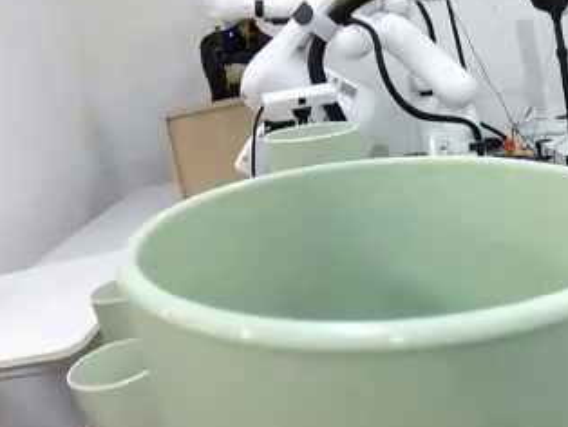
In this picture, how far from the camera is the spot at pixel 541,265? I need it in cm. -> 11.2 centimeters.
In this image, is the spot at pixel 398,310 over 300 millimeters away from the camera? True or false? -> False.
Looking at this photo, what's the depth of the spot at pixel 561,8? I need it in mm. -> 1907 millimeters.
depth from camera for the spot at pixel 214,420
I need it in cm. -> 7.4 centimeters.
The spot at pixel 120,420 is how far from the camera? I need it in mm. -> 480 millimeters.
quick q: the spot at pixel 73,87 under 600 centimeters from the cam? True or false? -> True.
